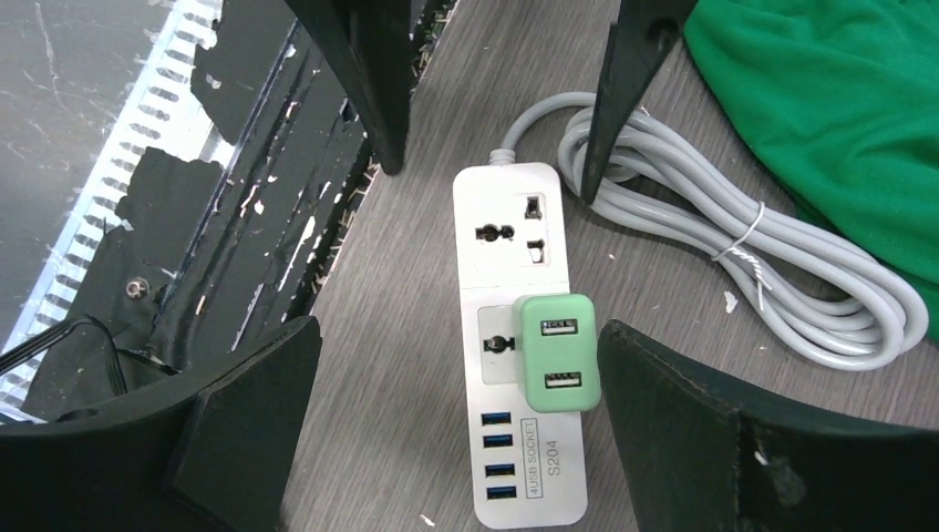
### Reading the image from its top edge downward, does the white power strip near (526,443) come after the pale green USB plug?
yes

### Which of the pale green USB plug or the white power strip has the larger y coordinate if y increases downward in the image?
the white power strip

